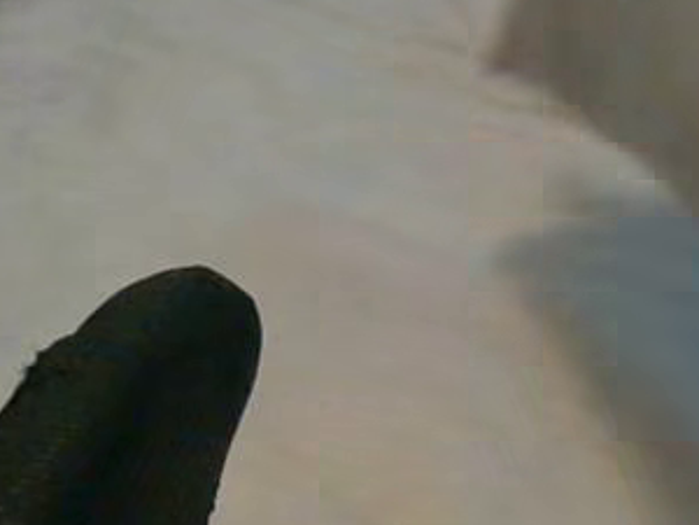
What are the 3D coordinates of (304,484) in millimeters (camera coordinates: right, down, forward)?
(-16, 83, 363)

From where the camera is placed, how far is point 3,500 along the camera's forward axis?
0.213 feet

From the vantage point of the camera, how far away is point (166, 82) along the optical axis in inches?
27.01

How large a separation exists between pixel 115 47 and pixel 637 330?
0.496m

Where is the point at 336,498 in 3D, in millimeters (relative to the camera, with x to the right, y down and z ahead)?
(-4, 87, 356)

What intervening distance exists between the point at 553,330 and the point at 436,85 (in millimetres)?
268

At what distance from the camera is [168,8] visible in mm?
808

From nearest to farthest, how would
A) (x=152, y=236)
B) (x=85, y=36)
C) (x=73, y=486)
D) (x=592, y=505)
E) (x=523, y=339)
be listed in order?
1. (x=73, y=486)
2. (x=592, y=505)
3. (x=523, y=339)
4. (x=152, y=236)
5. (x=85, y=36)

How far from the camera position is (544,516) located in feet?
1.098

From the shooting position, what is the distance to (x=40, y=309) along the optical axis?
1.555 feet

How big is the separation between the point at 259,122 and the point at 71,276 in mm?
176

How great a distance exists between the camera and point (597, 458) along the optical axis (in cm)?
35.4

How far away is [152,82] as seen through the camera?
2.258 ft

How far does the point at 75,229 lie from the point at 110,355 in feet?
1.544

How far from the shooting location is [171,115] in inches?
25.24

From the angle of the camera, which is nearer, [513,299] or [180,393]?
[180,393]

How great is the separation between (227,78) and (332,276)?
0.260 metres

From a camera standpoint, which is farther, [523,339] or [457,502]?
[523,339]

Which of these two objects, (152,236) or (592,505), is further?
(152,236)

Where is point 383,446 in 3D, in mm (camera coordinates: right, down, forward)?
(14, 72, 374)

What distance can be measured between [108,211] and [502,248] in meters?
0.221

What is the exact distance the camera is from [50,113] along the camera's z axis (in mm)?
662

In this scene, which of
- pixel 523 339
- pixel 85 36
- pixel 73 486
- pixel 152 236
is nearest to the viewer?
pixel 73 486
